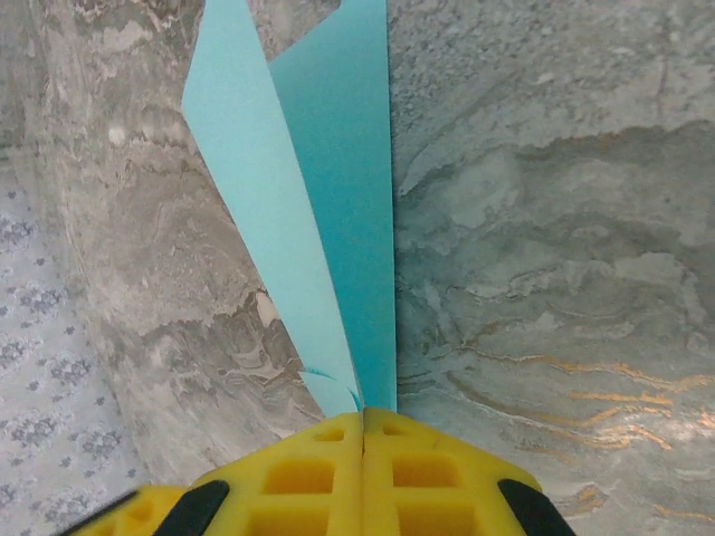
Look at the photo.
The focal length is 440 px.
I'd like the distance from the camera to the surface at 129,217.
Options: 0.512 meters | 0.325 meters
0.325 meters
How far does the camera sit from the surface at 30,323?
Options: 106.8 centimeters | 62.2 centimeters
62.2 centimeters
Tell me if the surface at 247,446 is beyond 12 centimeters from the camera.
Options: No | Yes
Yes
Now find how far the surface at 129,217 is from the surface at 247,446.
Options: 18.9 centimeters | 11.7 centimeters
18.9 centimeters
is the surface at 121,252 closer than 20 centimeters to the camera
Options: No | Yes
No
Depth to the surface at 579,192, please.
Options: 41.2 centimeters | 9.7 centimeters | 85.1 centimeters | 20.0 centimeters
9.7 centimeters
